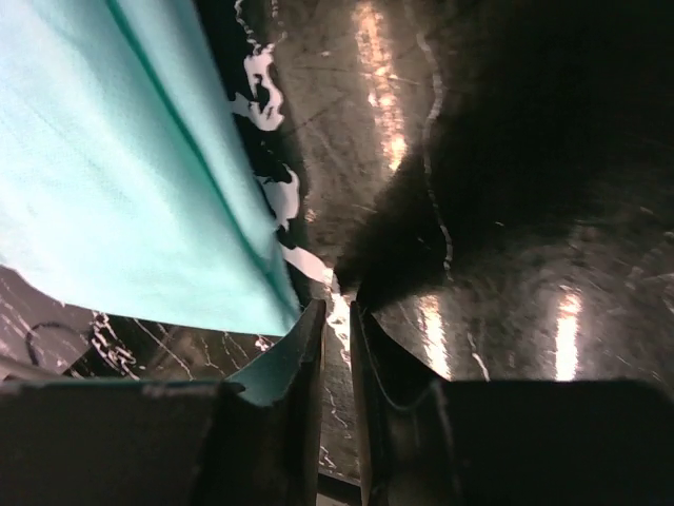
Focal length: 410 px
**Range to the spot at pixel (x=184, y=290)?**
~0.15 m

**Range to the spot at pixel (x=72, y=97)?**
~0.10 m

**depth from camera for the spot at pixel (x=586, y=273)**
~0.10 m

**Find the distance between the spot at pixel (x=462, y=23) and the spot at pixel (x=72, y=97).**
~0.10 m

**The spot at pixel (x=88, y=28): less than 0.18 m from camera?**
yes

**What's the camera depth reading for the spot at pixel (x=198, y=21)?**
~0.10 m

